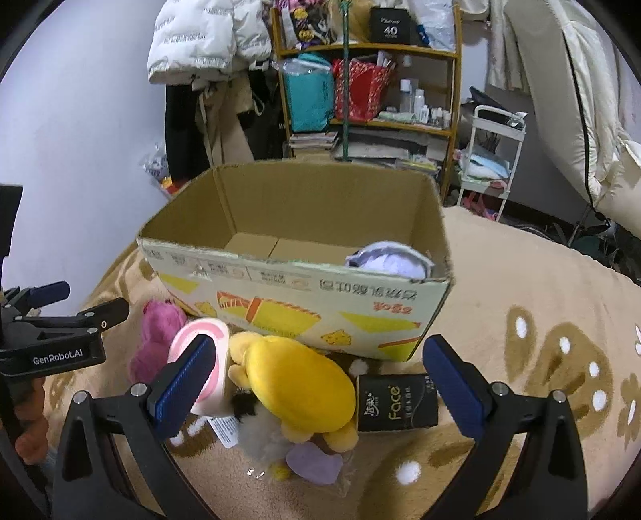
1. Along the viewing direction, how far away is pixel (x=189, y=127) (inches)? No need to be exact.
The camera is 30 inches from pixel (x=189, y=127).
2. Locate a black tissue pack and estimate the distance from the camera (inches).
(x=397, y=402), 6 inches
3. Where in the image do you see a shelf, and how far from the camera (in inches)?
(x=417, y=129), 30 inches
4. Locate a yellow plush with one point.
(x=299, y=388)
